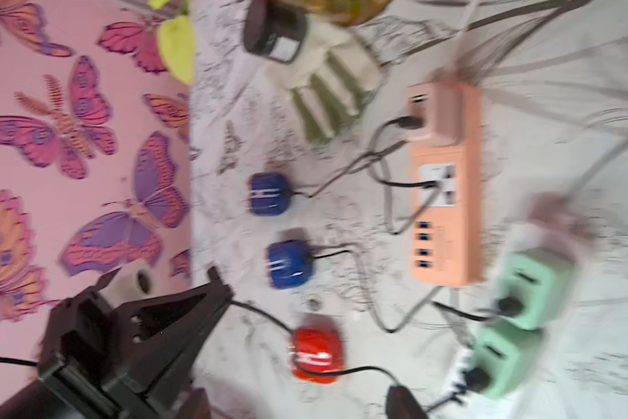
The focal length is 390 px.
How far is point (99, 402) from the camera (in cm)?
22.2
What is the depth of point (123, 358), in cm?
22.6
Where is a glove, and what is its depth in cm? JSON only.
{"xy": [328, 85], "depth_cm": 45.3}
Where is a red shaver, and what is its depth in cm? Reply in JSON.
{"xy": [316, 355], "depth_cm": 42.8}
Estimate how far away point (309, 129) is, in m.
0.467
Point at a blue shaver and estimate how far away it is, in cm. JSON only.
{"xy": [289, 265], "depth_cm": 46.7}
